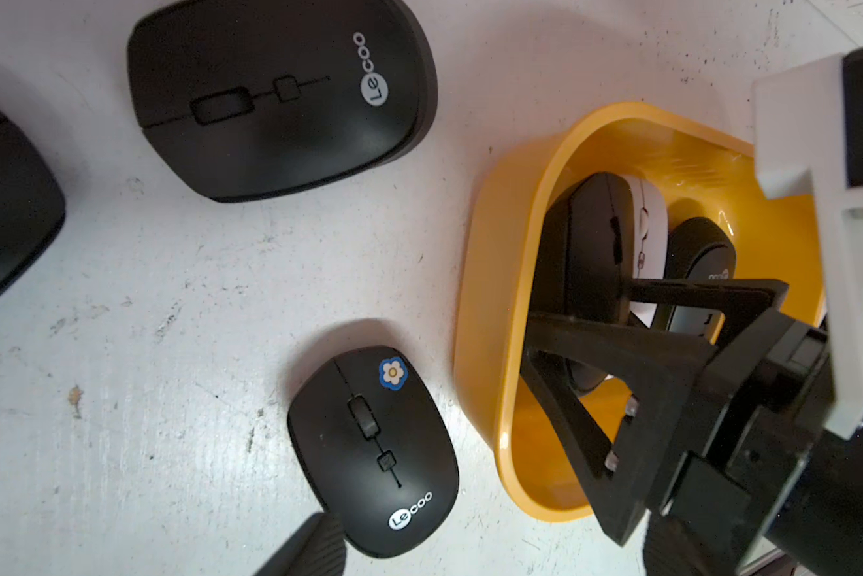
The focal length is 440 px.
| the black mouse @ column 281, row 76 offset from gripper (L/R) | Left by 6 cm |
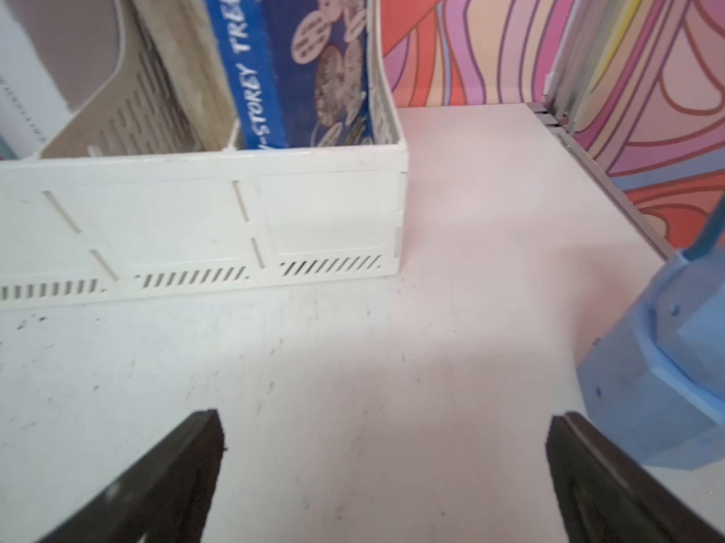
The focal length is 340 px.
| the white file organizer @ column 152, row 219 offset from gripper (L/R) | Left by 12 cm |
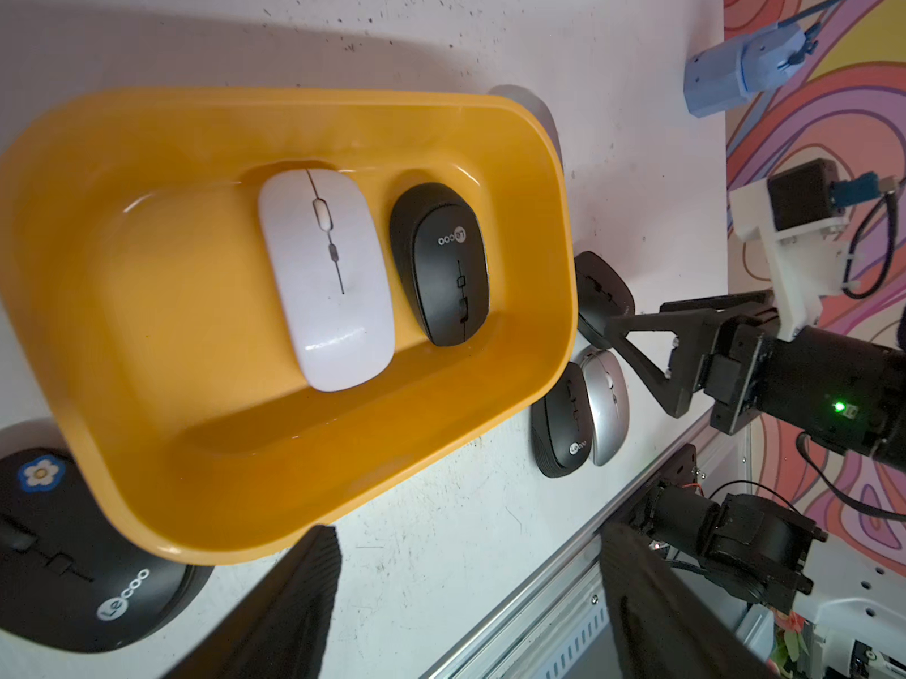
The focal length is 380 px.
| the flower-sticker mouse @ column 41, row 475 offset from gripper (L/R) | Left by 17 cm |
